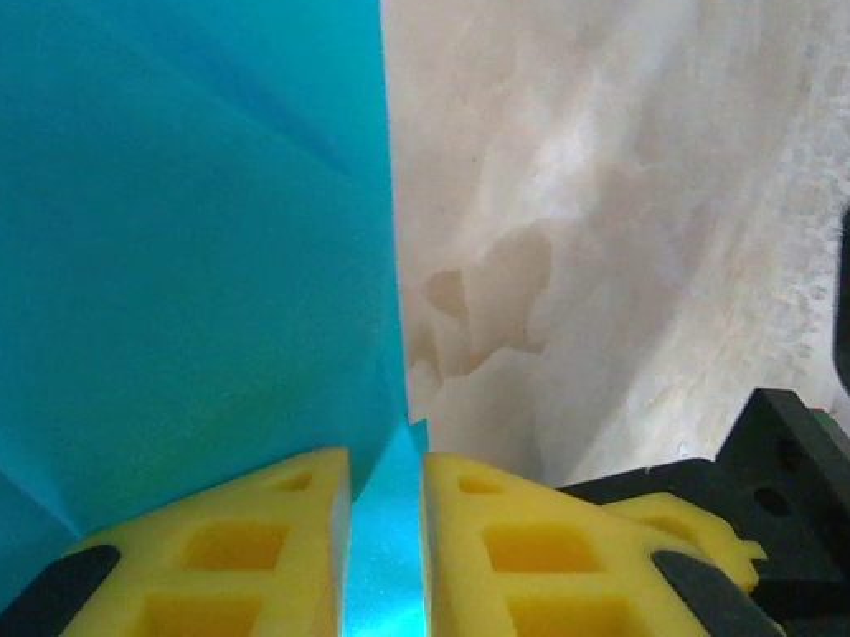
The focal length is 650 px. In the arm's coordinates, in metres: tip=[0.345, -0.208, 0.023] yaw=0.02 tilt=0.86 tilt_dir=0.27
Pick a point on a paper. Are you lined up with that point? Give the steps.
Paper: pixel (111, 175)
Spot straight below the gripper: (374, 477)
Error right in the picture ≈ -0.033 m
Error up in the picture ≈ 0.048 m
Picture right, in the arm's axes = (cos(yaw), sin(yaw)) = (cos(0.02), sin(0.02)) = (1.000, 0.020)
Picture up, in the arm's axes = (-sin(yaw), cos(yaw)) = (-0.020, 1.000)
Move = error right · picture right + error up · picture up = -0.033 · (1.000, 0.020) + 0.048 · (-0.020, 1.000) = (-0.034, 0.047) m
Target = tip + move = (0.345, -0.208) + (-0.034, 0.047) = (0.311, -0.161) m
Distance to move = √((-0.034)² + 0.047²) = 0.058 m
Lined up (within 0.02 m)? 0.058 ≥ 0.02, so no
